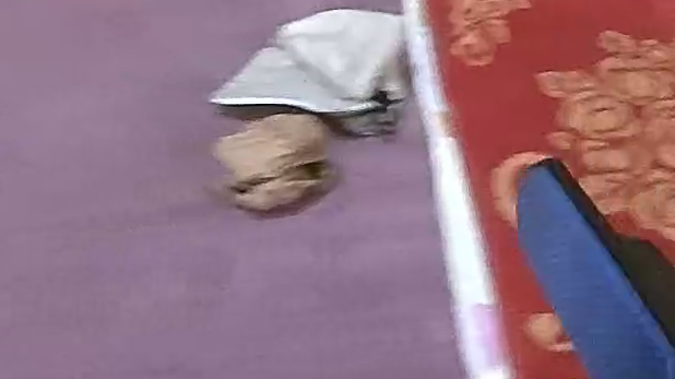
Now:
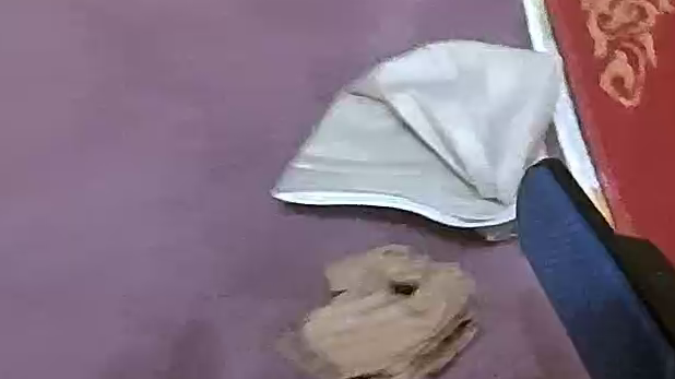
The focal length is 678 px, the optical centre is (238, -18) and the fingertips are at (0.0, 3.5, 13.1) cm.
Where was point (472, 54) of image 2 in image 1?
[347, 15]
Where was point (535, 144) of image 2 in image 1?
[387, 69]
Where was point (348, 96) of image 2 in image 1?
[263, 49]
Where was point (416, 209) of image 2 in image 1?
[298, 103]
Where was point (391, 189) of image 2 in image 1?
[283, 94]
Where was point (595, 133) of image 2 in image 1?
[443, 79]
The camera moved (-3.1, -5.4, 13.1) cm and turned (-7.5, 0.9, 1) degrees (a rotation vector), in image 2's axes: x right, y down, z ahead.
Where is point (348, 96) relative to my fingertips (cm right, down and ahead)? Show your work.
Same point in image 1: (263, 49)
Lens distortion: small
Without the rotation = (263, 49) rotated by (7.5, -0.9, -1) degrees = (253, -40)
Disparity in y = -40 - 96 = -136 px
Pixels from centre = -40 - (-18) = -22 px
Depth = (focal length * move down - pixels from centre * move ahead) / disparity = (678 * (-5.4) - (-22) * 13.1) / (-136) = (-3661.2 - (-288.2)) / (-136) = -3373 / (-136) = 24.8 cm
Right of the camera ≈ 4.1 cm
Down from the camera ≈ 4.3 cm
From the fingertips = (right, down, depth) - fingertips = (4.1, 4.3, 24.8) - (0.0, 3.5, 13.1) = (4.1, 0.8, 11.7) cm
Between the fingers? no
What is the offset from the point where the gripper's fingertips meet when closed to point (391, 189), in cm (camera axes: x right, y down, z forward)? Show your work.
Same point in image 1: (283, 94)
Lens distortion: small
Without the rotation = (283, 94) rotated by (7.5, -0.9, -1) degrees = (273, 4)
Disparity in y = 4 - 189 = -185 px
Pixels from centre = 4 - (-18) = 22 px
Depth = (focal length * move down - pixels from centre * move ahead) / disparity = (678 * (-5.4) - 22 * 13.1) / (-185) = (-3661.2 - 288.2) / (-185) = -3949.4 / (-185) = 21.3 cm
Right of the camera ≈ 5.1 cm
Down from the camera ≈ 6.9 cm
From the fingertips = (right, down, depth) - fingertips = (5.1, 6.9, 21.3) - (0.0, 3.5, 13.1) = (5.1, 3.4, 8.2) cm
Between the fingers? no
